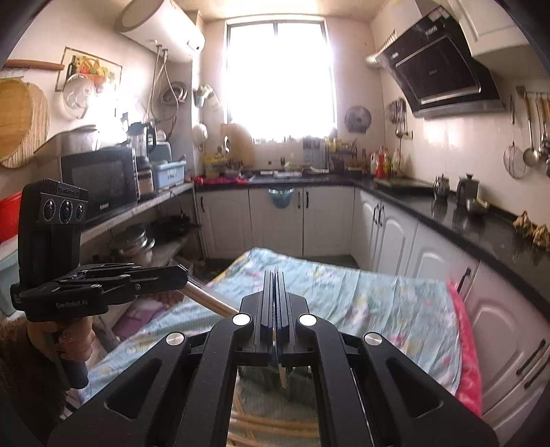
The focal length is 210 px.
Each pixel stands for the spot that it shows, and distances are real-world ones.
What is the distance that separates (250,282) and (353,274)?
339mm

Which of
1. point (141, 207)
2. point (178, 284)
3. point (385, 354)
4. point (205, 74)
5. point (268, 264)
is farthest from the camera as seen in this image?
point (205, 74)

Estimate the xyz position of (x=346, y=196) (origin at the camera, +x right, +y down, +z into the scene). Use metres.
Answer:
(0.573, -0.232, 1.572)

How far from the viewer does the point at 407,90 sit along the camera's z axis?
3.626ft

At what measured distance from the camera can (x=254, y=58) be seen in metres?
1.76

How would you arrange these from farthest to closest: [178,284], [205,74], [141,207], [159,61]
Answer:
[205,74] > [159,61] > [141,207] > [178,284]

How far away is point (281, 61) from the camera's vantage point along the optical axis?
5.802 ft

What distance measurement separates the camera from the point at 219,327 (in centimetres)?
7.2

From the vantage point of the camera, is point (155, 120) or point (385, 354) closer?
point (385, 354)

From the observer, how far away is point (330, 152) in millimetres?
1929

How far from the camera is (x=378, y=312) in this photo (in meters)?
0.47

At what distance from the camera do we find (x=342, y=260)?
1695 millimetres

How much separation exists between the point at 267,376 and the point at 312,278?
40.4cm

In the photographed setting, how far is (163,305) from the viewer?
3.084 ft

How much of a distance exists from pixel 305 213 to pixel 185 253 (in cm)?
101.0

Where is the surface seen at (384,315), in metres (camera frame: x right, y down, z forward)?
(0.285, 0.230, 0.452)

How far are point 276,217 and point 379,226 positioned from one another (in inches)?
30.77

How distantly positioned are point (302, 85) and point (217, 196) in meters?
1.46

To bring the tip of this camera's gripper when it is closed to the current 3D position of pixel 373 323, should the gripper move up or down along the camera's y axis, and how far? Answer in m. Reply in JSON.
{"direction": "down", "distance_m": 0.203}

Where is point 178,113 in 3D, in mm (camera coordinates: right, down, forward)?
(-859, -1020, 1580)

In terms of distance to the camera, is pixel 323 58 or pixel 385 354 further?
pixel 323 58

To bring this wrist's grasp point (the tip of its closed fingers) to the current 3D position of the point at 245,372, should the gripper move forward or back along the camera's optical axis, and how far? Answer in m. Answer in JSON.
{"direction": "forward", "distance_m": 0.190}

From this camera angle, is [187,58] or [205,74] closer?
[187,58]

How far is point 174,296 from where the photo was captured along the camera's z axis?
1.12m

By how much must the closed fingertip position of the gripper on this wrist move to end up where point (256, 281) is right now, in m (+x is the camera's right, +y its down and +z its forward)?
(-0.053, 0.141, 0.528)

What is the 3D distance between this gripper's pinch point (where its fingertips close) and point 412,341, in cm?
45.4

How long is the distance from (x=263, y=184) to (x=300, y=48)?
1.70 m
